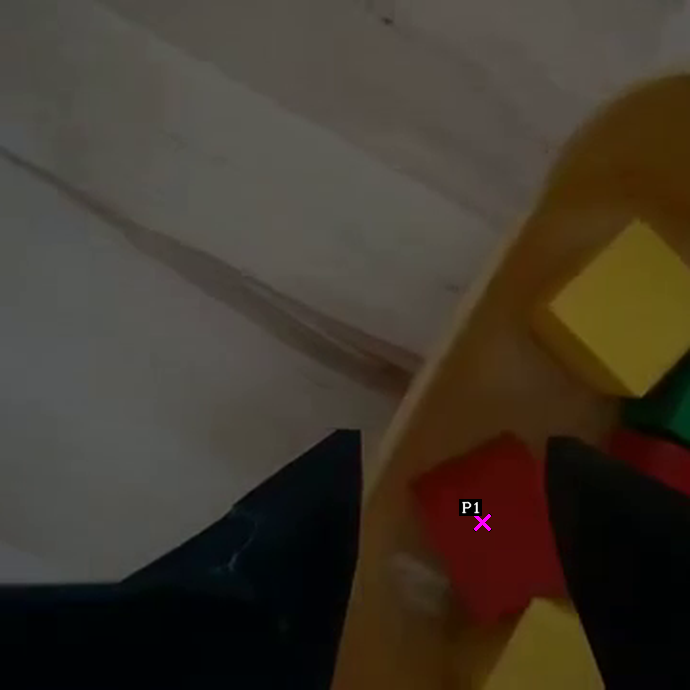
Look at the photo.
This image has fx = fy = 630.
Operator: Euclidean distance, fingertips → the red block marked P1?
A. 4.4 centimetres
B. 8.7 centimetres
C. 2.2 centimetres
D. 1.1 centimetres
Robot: A. 4.4 centimetres
